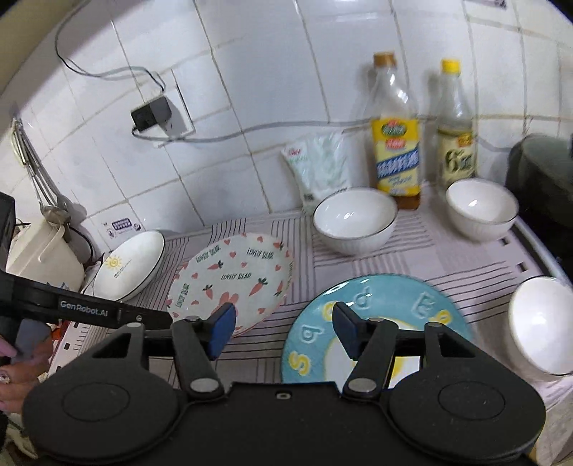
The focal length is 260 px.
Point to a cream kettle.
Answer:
(43,251)

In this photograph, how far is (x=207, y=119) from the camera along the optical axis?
0.412 meters

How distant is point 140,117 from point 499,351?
22.47 inches

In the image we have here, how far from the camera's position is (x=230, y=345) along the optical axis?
323 millimetres

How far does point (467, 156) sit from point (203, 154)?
46.2cm

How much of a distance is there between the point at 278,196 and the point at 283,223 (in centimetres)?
6.3

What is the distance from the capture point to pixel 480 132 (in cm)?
38.9

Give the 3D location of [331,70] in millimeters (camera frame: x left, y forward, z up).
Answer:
(-77, 353, 277)

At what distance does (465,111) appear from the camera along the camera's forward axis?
301mm

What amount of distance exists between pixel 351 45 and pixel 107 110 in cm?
45.0

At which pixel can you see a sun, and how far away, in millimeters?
[112, 261], 530 millimeters

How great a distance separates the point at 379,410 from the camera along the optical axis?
1.87 inches

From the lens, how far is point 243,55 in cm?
33.8

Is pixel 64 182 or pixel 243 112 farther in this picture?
pixel 64 182

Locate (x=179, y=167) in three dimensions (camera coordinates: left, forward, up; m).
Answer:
(0.200, 0.473, 0.150)

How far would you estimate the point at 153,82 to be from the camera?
35.7 cm

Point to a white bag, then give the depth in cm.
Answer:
[322, 165], 41.8 cm

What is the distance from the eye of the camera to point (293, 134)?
43.2cm

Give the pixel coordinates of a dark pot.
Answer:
[541,179]
